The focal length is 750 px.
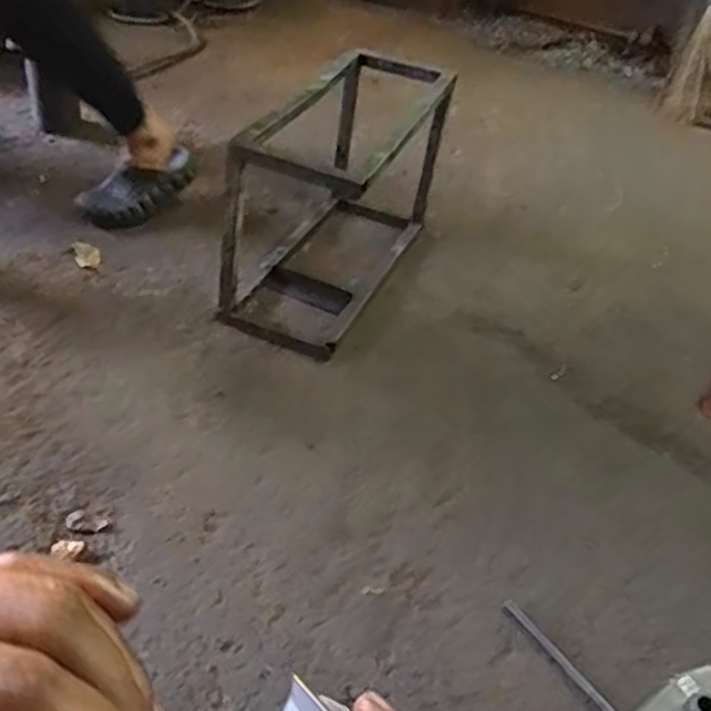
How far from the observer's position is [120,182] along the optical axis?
5.056 feet

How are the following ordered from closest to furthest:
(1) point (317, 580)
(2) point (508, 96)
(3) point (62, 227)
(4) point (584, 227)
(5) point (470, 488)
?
(1) point (317, 580)
(5) point (470, 488)
(3) point (62, 227)
(4) point (584, 227)
(2) point (508, 96)

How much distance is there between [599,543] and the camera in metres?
1.103

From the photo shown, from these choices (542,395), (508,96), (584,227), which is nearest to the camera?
(542,395)

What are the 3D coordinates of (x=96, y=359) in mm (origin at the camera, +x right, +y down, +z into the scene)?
(-445, 7, 1256)

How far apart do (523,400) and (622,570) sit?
1.171ft

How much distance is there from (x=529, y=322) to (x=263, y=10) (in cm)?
177.0

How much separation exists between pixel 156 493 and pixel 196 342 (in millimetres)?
351

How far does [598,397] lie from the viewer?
135.8cm

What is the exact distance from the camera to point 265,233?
1586 mm

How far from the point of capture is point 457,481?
3.772ft

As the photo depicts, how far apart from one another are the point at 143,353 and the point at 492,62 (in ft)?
5.697

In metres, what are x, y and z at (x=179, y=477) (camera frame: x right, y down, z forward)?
(-0.262, 0.183, 1.091)

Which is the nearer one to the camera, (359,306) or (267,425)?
(267,425)

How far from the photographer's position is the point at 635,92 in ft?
8.090

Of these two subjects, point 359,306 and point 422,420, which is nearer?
point 422,420

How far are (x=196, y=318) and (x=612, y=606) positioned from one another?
0.833 metres

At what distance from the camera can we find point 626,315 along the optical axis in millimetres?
1548

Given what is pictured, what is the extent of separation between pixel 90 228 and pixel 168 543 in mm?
789

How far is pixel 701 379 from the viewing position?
1400 mm

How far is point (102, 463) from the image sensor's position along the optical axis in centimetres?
107.0

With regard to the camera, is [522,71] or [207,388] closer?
[207,388]

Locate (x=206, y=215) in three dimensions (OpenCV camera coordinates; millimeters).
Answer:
(-321, -299, 1600)
